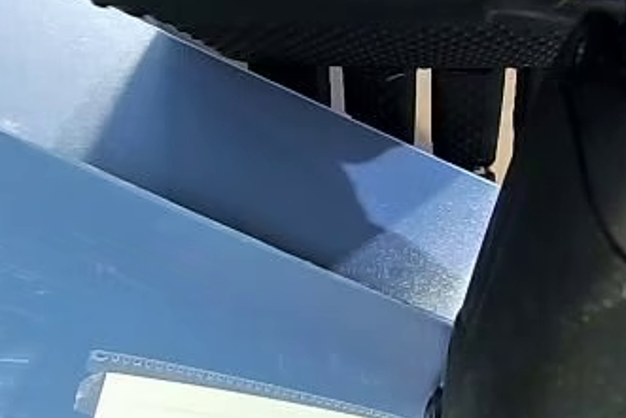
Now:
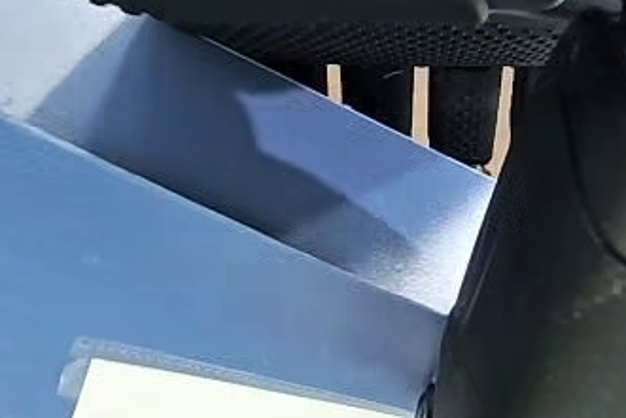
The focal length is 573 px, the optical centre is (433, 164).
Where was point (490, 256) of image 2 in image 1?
on the gripper
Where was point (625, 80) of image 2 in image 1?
on the gripper
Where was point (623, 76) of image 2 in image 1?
on the gripper
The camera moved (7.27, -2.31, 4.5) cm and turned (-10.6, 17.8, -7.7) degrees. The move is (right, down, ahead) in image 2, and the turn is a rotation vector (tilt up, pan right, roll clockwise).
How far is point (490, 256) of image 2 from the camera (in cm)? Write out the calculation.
Same point in image 1: it moves with the camera, so can't triangulate
Depth ≈ 9.0 cm
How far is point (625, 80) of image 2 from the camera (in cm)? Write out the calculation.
Same point in image 1: it moves with the camera, so can't triangulate
Depth ≈ 6.8 cm
